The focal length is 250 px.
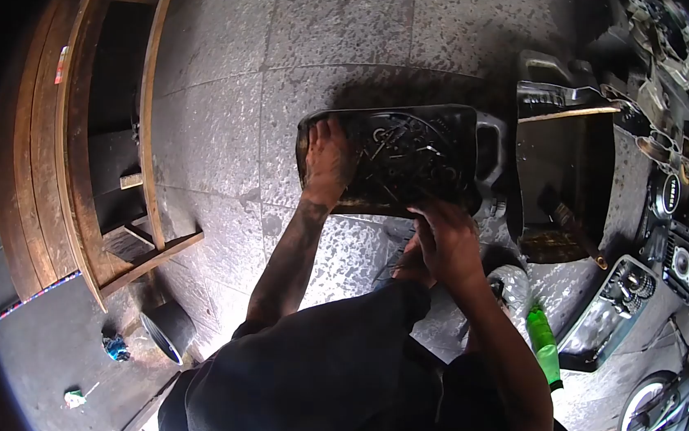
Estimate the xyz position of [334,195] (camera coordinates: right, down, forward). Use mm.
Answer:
(-14, -28, 347)

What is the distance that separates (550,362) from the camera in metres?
0.293

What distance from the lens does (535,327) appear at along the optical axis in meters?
0.362

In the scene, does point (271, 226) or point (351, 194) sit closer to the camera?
point (351, 194)

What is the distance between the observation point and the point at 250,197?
1.865ft

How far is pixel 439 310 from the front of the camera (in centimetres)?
50.5

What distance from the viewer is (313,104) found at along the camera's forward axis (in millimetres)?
450

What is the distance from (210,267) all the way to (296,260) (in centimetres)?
52.8

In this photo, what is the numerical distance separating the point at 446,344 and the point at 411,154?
1.493 ft

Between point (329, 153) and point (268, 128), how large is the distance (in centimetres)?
22.4

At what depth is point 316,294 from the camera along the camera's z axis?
59.5 centimetres

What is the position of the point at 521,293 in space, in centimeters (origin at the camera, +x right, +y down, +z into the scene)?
(36.0, 15.7, 40.8)

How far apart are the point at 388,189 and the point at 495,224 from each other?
0.214 meters

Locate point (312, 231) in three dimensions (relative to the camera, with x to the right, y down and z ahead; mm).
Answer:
(-44, 22, 346)

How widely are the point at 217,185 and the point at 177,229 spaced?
0.296 meters

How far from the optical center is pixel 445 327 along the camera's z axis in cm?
51.2

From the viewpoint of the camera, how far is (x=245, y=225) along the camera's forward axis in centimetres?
60.1

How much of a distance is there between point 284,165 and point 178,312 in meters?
0.947

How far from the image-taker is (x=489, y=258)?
0.426m
